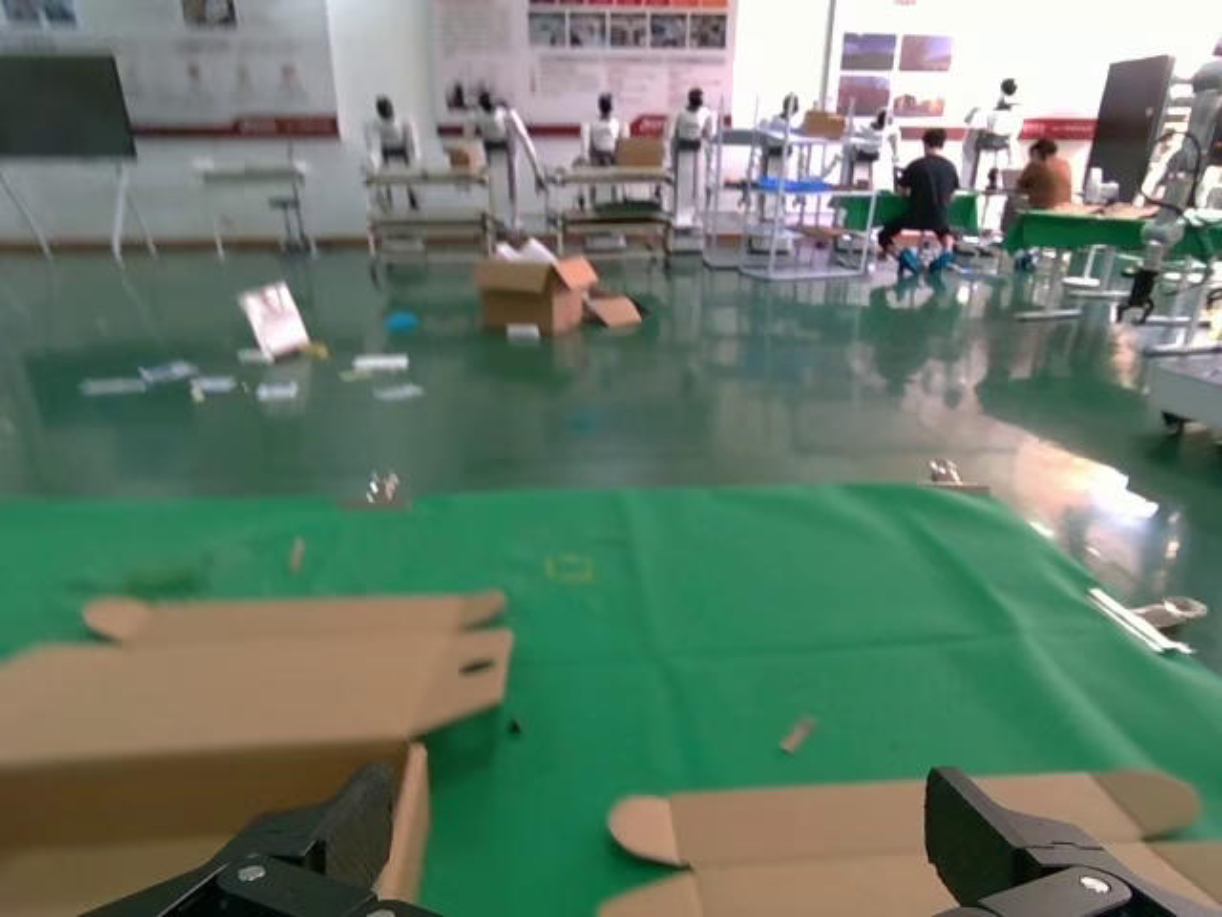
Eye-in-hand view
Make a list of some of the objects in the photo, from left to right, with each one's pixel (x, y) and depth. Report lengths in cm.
- black display screen: [52, 106], 600.5 cm
- open brown cardboard box: [125, 767], 36.7 cm
- flattened cardboard sheet: [128, 621], 54.4 cm
- white table: [291, 174], 646.2 cm
- humanoid robot: [392, 138], 647.6 cm
- humanoid robot: [499, 127], 655.8 cm
- open brown cardboard box: [548, 297], 416.8 cm
- humanoid robot: [600, 138], 648.2 cm
- humanoid robot: [690, 134], 637.4 cm
- flattened cardboard sheet: [751, 826], 38.9 cm
- open brown cardboard box: [829, 851], 37.4 cm
- humanoid robot: [993, 132], 625.6 cm
- black display screen: [1133, 102], 547.1 cm

